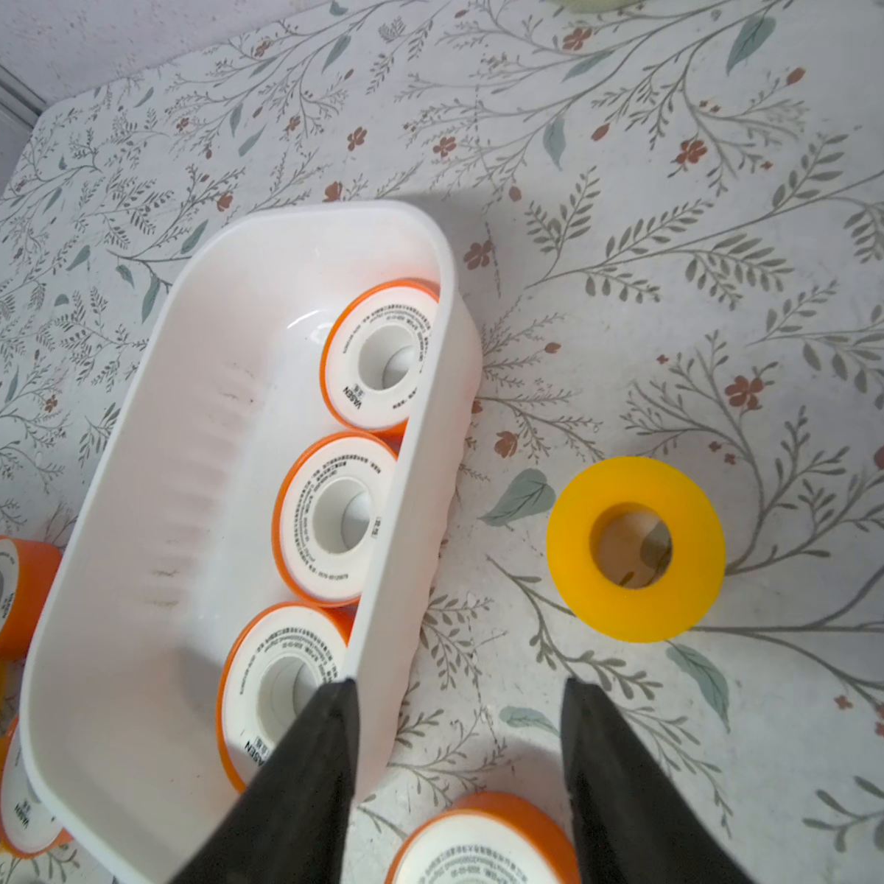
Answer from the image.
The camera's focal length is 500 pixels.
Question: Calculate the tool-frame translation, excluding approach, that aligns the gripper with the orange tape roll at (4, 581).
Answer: The in-plane displacement from the gripper axis to the orange tape roll at (4, 581) amounts to 28.9 cm left and 13.1 cm down.

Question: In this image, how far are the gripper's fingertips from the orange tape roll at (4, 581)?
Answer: approx 36.2 cm

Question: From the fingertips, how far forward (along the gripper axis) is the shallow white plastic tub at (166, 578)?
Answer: Close to 13.6 cm.

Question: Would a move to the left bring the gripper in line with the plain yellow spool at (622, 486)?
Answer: No

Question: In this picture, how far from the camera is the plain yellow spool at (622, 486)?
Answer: That's 17.6 cm.

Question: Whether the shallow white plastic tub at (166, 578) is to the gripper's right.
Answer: No

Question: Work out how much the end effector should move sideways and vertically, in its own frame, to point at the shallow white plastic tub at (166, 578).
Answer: Move the gripper 15.4 cm left and 9.1 cm down.

